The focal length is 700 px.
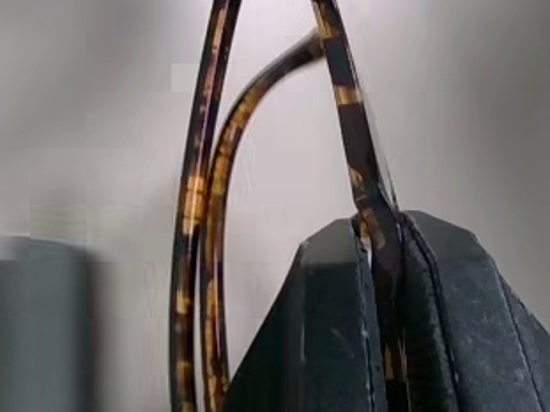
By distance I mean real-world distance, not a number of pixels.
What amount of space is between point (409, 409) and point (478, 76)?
168 mm

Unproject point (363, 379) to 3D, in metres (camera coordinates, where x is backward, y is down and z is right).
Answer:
(-0.064, 0.016, 0.008)

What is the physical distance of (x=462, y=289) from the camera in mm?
72

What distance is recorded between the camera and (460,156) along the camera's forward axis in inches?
7.82

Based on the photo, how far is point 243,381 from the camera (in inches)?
2.72

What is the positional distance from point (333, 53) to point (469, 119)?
0.113 m

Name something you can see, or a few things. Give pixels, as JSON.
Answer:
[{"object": "glasses", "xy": [248, 99]}]

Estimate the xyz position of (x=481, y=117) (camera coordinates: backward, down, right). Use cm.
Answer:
(-20.8, -2.7, 6.3)

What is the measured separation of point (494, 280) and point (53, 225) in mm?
123

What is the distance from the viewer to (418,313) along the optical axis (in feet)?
0.234

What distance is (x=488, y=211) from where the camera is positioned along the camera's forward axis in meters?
0.190

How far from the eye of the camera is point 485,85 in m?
0.216

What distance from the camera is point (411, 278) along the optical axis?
0.250ft

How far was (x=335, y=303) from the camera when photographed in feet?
0.237
